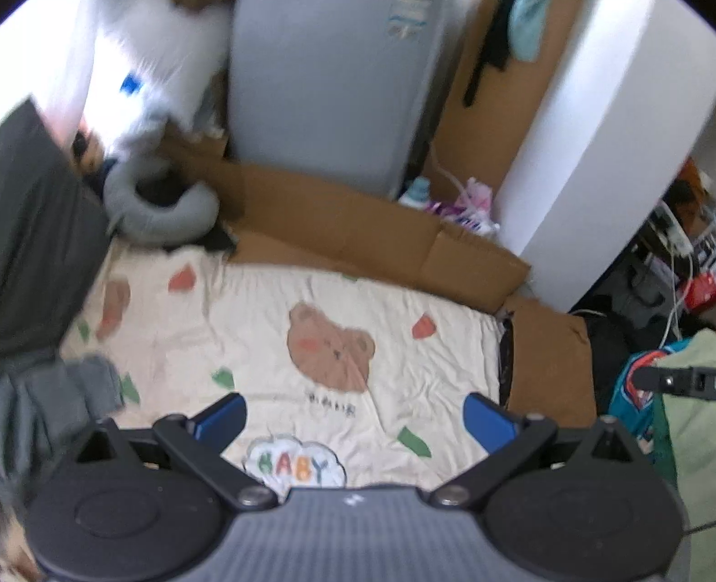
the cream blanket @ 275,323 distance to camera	70cm
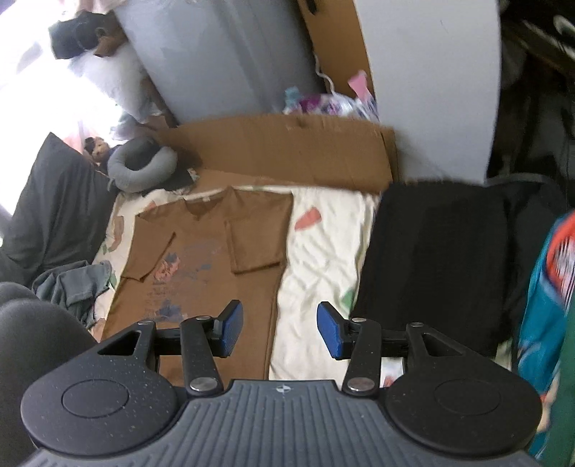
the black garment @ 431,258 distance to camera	39cm
